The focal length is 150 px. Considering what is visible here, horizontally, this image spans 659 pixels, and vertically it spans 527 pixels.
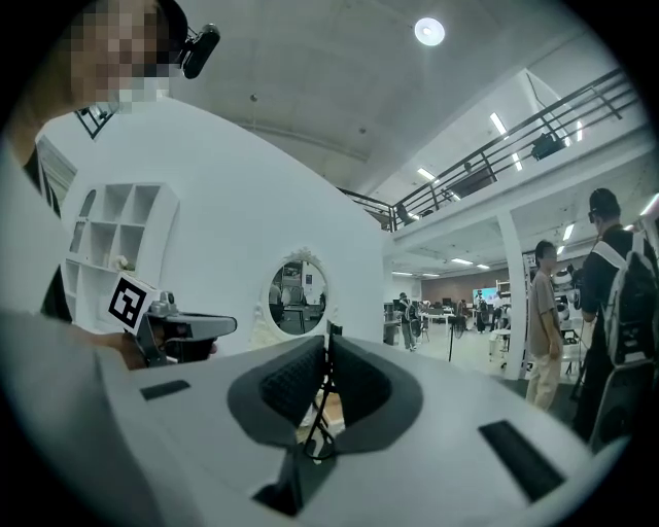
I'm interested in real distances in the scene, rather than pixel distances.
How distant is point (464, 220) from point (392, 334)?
3.679 m

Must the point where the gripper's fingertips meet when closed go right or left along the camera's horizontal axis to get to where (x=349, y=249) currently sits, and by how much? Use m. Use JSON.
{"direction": "right", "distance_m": 0.202}

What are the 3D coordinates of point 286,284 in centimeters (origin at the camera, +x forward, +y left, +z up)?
(116.0, 31.7, -18.6)

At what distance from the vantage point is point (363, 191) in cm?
561.5

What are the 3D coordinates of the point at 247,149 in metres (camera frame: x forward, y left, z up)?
(1.207, 0.774, 1.066)

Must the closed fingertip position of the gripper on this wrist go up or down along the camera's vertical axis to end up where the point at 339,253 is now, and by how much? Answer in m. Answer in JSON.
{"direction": "up", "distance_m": 0.111}

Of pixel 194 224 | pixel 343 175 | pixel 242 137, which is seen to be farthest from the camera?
pixel 343 175

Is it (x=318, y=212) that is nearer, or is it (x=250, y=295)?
(x=250, y=295)

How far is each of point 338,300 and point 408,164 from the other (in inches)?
207.01

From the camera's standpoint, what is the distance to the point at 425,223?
114.22 inches

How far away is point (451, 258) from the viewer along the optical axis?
13.285ft

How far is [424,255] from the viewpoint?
4096mm

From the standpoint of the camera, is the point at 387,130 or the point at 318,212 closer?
the point at 318,212

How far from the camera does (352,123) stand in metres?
3.508

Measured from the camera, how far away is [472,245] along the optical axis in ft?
10.470

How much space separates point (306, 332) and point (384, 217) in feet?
12.750

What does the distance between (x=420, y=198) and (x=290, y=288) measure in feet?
12.236

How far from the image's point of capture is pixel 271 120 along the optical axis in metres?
3.531

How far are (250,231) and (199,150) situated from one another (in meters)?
1.028

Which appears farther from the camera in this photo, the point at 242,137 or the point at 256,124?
the point at 256,124

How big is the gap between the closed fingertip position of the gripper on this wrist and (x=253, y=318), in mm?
1084

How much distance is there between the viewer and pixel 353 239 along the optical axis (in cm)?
144.3

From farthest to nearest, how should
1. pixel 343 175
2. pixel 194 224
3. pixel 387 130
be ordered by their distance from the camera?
pixel 343 175 > pixel 387 130 > pixel 194 224

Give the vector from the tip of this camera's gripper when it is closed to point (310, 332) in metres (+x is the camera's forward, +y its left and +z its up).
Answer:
(1.038, 0.131, -0.516)

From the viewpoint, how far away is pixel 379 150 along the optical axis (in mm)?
4254

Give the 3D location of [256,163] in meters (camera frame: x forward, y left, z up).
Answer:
(1.213, 0.652, 0.892)

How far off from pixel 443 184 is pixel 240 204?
12.492 feet
